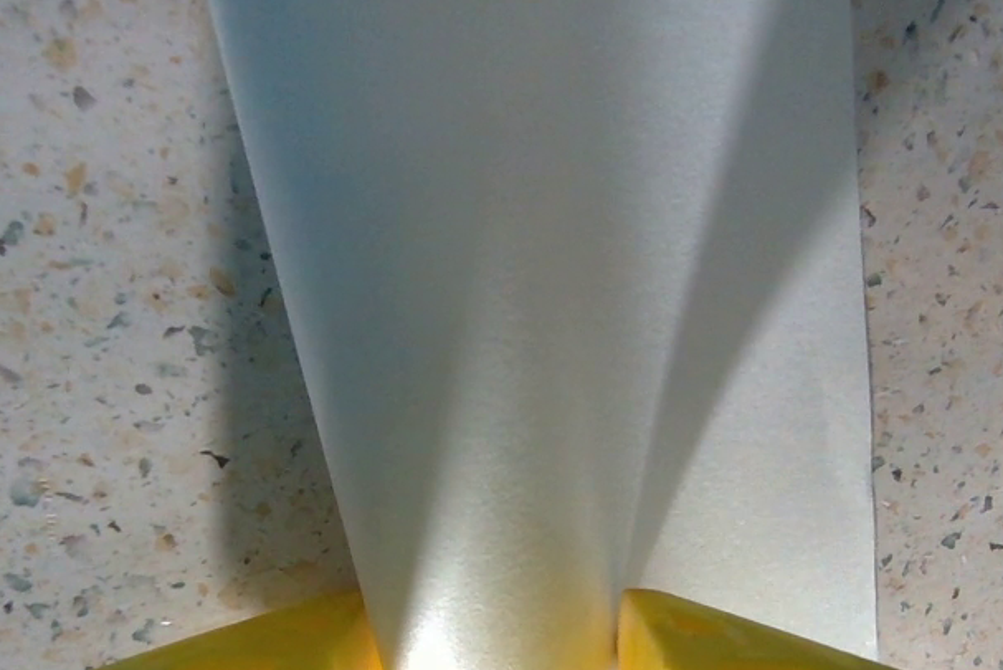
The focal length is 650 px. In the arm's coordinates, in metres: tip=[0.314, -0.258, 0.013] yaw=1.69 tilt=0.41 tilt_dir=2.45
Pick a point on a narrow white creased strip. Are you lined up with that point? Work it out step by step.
Narrow white creased strip: pixel (539, 290)
Going straight down, the gripper lands at: (494, 617)
Error right in the image ≈ 0.007 m
Error up in the image ≈ 0.048 m
Image right, in the arm's axes = (cos(yaw), sin(yaw)) = (cos(1.69), sin(1.69)) = (-0.119, 0.993)
Image up, in the arm's axes = (-sin(yaw), cos(yaw)) = (-0.993, -0.119)
Move = error right × image right + error up × image up = 0.007 × (-0.119, 0.993) + 0.048 × (-0.993, -0.119) = (-0.048, 0.001) m
New position = tip + move = (0.314, -0.258) + (-0.048, 0.001) = (0.266, -0.257) m
Length of the move = √((-0.048)² + 0.001²) = 0.048 m
Lined up (within 0.02 m)? 0.048 ≥ 0.02, so no
